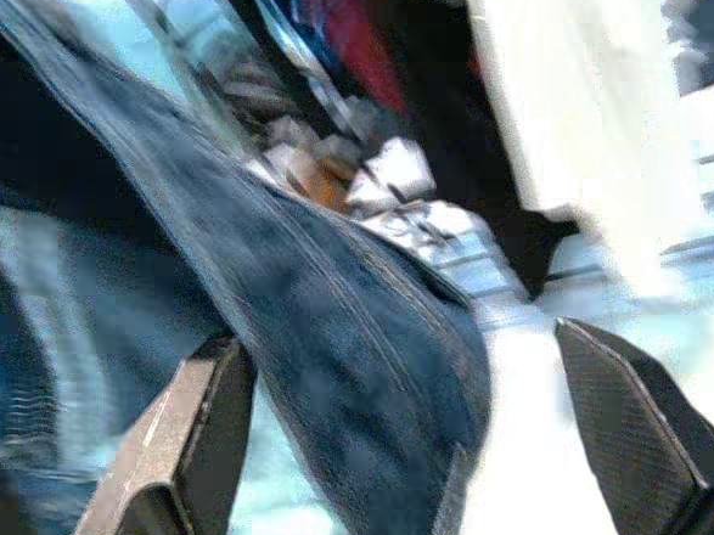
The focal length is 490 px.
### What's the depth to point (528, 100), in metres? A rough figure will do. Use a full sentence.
From where the picture was taken, point (528, 100) is about 0.59 metres away.

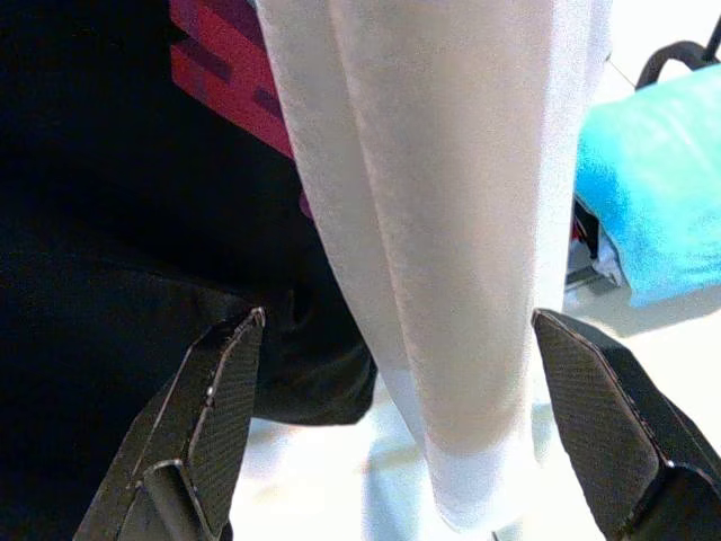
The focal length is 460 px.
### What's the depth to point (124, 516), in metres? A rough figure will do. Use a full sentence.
From where the picture was taken, point (124, 516) is about 0.06 metres away.

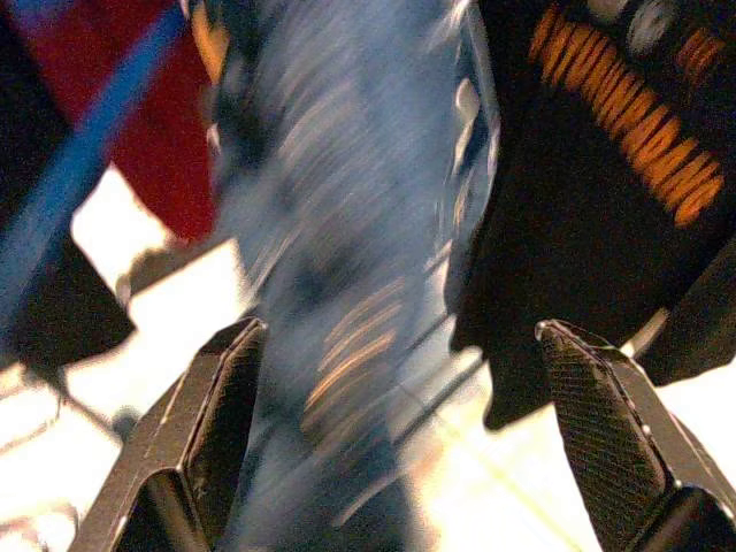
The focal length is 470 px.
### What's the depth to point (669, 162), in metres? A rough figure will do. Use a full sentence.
From where the picture was taken, point (669, 162) is about 0.37 metres away.

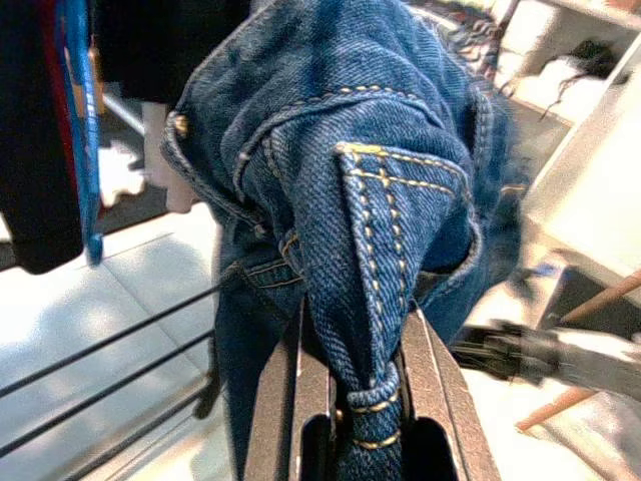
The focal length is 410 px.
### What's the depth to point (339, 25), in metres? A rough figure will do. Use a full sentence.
From where the picture was taken, point (339, 25) is about 0.10 metres away.

